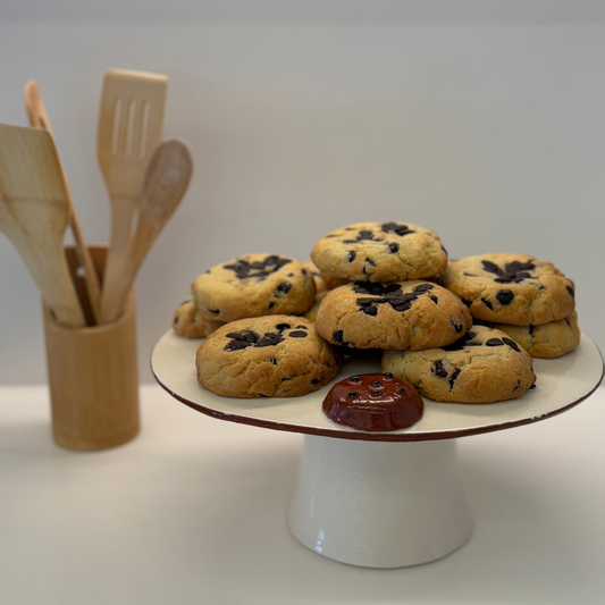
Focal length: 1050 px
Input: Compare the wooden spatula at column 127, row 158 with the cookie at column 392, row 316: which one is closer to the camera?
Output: The closer one is the cookie.
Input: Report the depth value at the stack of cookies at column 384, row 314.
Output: Somewhere near 0.646 m.
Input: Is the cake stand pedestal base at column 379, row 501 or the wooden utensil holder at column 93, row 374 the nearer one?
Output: The cake stand pedestal base, I think.
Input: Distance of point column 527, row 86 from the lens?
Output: The depth is 0.915 m.
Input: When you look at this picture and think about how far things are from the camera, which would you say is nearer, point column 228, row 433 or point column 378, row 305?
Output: Point column 378, row 305, by the look of it.
